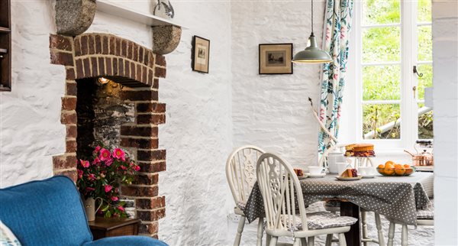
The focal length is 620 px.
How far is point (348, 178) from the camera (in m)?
4.383
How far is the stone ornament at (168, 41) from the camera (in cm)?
468.4
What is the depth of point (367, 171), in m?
4.586
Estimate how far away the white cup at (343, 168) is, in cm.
474.2
